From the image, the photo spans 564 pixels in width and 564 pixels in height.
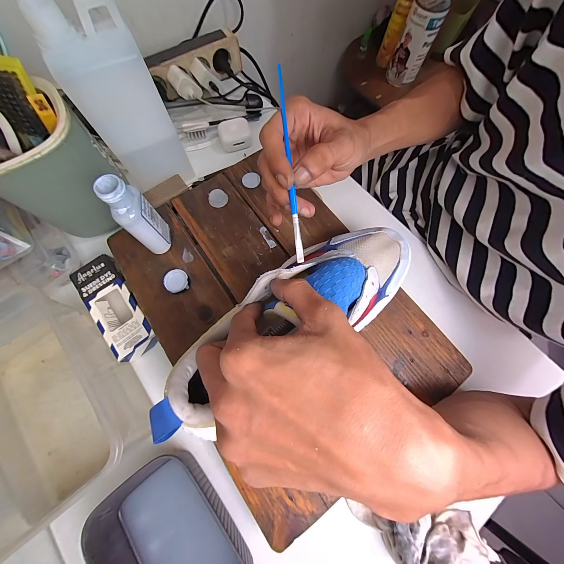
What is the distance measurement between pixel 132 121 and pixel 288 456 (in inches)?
14.93

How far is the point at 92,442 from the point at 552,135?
54.1cm

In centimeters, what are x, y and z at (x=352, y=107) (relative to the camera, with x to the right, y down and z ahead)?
(28.8, -71.8, 98.2)

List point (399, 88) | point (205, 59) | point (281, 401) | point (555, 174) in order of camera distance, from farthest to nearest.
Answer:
point (399, 88) > point (205, 59) > point (555, 174) > point (281, 401)

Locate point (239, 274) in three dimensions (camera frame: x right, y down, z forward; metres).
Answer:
(-0.055, -0.009, 0.312)

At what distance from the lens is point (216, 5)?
497mm

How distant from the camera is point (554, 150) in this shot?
0.187m

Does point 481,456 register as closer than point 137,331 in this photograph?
Yes

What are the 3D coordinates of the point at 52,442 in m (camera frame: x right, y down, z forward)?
(-0.268, 0.188, 0.280)

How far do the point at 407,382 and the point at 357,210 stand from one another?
27.1 cm

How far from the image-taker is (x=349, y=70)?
0.727 meters

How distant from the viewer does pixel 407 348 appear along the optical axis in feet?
0.933

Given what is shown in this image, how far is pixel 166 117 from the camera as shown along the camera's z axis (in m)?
0.311

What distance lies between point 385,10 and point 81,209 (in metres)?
1.061

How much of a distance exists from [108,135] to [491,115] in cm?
44.0

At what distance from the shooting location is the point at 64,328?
295 millimetres

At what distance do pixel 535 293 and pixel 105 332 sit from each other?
0.479m

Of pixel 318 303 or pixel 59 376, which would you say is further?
pixel 59 376

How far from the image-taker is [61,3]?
0.375 metres

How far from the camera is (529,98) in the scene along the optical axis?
0.214 m

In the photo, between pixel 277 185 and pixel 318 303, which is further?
pixel 277 185

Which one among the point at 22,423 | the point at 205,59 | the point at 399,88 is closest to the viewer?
the point at 22,423

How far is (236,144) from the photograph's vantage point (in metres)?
0.409
